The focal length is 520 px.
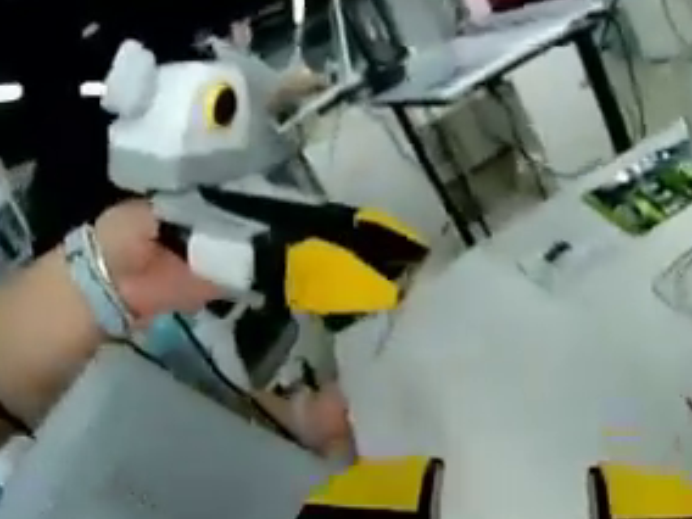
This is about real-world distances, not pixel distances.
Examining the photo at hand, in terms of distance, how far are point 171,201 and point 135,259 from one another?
53 millimetres

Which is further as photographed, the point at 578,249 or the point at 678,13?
the point at 678,13

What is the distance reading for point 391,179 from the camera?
1743 mm

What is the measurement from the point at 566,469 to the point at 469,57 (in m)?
0.574

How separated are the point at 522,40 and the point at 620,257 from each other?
1.182 ft

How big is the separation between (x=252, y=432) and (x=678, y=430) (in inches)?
8.78

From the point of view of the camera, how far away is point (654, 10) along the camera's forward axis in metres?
2.572

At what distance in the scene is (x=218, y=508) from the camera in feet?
0.766

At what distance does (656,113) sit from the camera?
7.305ft

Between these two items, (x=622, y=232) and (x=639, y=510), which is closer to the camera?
(x=639, y=510)

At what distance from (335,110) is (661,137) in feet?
4.313

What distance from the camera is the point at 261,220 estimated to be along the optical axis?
0.282m

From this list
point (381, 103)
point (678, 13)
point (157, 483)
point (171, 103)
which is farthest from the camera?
point (678, 13)

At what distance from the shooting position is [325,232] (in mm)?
277

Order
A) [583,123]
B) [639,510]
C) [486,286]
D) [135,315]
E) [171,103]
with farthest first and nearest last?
1. [583,123]
2. [486,286]
3. [135,315]
4. [171,103]
5. [639,510]

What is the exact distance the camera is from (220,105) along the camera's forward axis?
267 millimetres

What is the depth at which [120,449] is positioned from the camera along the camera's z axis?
0.223 m

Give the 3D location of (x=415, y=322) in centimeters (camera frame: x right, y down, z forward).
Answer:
(5.6, 5.2, 41.7)

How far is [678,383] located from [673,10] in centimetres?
331.4

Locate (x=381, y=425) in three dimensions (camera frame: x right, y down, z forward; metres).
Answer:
(0.019, 0.110, 0.332)

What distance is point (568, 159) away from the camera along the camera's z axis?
184.9 centimetres

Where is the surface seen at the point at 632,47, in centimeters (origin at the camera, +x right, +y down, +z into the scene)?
(188.7, -148.3, 291.2)

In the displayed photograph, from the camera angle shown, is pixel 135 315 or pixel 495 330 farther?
pixel 495 330
